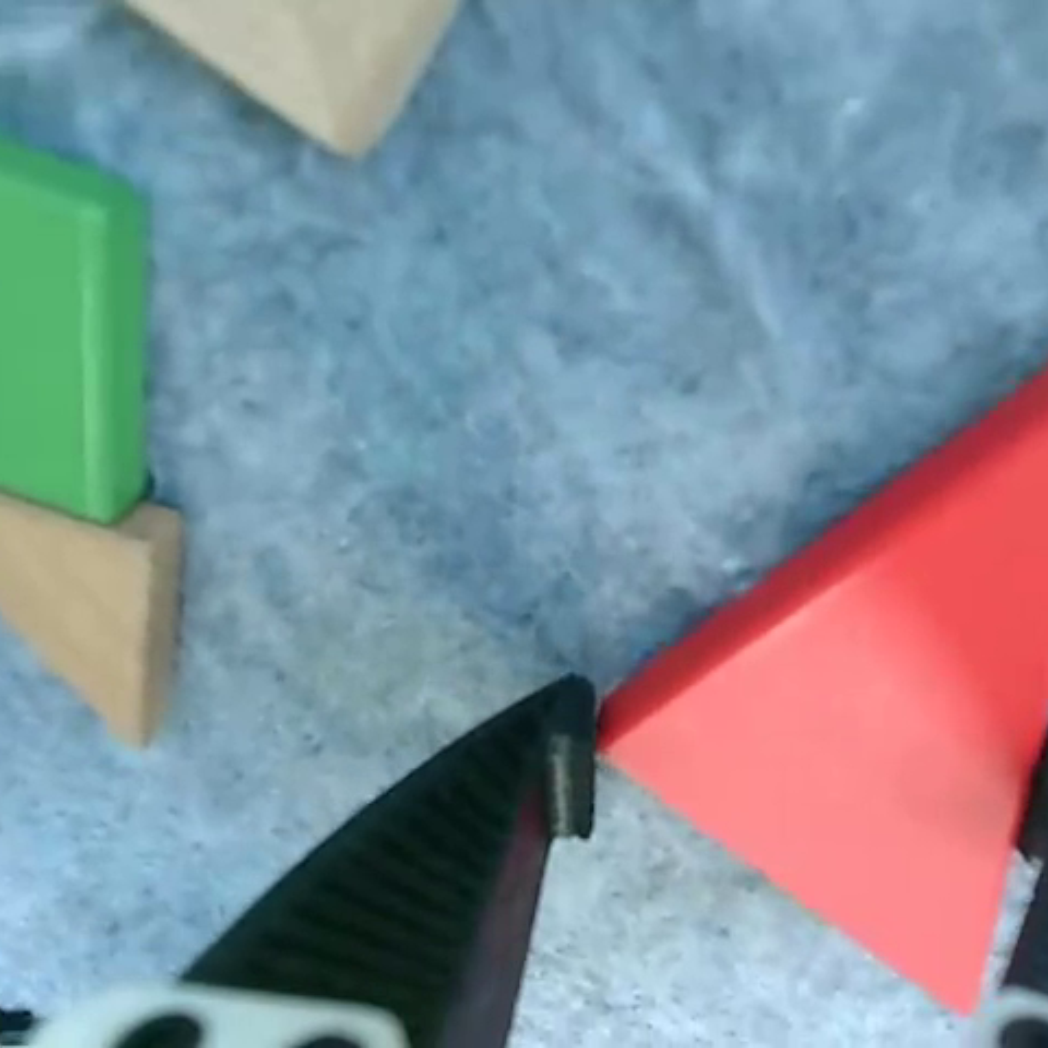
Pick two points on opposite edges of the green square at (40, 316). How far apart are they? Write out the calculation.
Real size ≈ 3.5 cm
Opposite edges: (40, 153), (40, 501)
Apparent size = 501 − 153 = 348 px
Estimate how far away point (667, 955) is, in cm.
14.8
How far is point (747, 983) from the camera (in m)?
0.15
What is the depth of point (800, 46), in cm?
7.8
